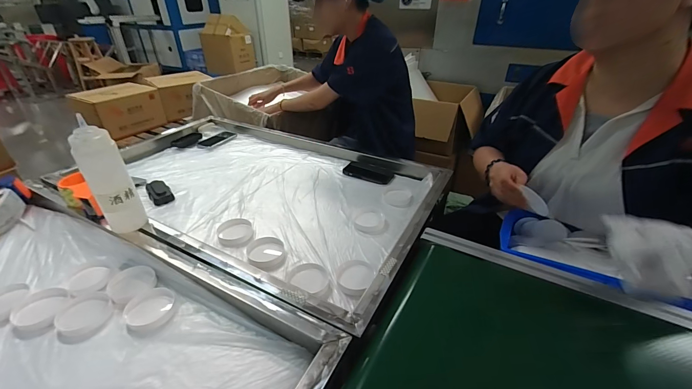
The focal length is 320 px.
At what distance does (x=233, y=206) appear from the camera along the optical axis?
83.4 cm

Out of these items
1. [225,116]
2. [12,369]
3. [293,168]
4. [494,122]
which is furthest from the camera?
[225,116]

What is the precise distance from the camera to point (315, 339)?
0.477 meters

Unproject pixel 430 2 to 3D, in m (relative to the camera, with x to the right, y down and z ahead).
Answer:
(0.584, -1.333, 2.212)

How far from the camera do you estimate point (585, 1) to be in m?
0.603

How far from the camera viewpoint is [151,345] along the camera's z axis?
1.656ft

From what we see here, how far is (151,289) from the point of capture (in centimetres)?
58.6

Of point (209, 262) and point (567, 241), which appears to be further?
point (567, 241)

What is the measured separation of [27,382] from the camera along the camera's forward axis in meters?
0.453

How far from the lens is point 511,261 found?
64.2 centimetres

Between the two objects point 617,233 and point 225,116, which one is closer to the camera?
point 617,233

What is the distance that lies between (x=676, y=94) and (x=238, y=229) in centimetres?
89.5

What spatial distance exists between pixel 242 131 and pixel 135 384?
3.180 feet

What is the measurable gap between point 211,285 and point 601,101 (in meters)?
0.832

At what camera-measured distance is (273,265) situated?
26.00 inches

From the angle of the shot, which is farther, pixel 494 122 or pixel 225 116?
pixel 225 116

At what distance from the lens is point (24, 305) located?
0.556 meters

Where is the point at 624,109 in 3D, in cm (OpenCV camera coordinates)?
(53.4, -16.4, 61.2)

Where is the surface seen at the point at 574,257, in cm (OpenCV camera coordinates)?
(49.6, 13.7, 69.2)

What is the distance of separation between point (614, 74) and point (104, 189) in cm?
101.1

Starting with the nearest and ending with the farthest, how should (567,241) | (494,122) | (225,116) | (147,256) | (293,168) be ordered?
(147,256), (567,241), (494,122), (293,168), (225,116)

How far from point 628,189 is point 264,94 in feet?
4.450

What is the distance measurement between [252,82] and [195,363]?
145.6 centimetres
